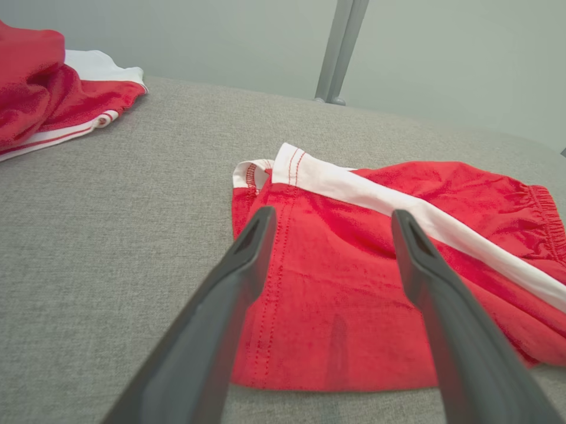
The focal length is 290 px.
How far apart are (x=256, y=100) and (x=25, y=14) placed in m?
0.493

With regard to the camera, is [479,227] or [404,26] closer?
[479,227]

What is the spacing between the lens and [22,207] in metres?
0.186

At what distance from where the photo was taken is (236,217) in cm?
19.9

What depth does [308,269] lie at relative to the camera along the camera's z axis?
0.157 metres

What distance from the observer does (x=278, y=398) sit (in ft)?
0.462

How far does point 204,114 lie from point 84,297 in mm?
196

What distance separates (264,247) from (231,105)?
0.887 ft

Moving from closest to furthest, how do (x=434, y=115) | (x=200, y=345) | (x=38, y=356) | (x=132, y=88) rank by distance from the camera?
1. (x=200, y=345)
2. (x=38, y=356)
3. (x=132, y=88)
4. (x=434, y=115)

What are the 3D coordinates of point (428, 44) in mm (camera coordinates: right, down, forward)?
(328, -382, 600)

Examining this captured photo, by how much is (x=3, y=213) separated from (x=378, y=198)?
8.82 inches

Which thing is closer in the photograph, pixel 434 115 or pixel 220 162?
pixel 220 162

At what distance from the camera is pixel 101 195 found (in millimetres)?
200

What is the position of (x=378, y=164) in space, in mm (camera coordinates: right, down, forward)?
(97, -49, 282)

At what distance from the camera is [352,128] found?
0.336 meters

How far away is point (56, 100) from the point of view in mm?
236

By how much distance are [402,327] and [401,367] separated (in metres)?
0.021

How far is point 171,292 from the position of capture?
0.542 feet

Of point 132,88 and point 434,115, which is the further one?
point 434,115

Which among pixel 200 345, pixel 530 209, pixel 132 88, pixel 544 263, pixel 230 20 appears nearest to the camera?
pixel 200 345

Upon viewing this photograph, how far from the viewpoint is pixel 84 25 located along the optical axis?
1.752 ft

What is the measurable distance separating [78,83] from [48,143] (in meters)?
0.059

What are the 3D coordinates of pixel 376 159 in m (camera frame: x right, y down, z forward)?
(0.097, -0.054, 0.289)
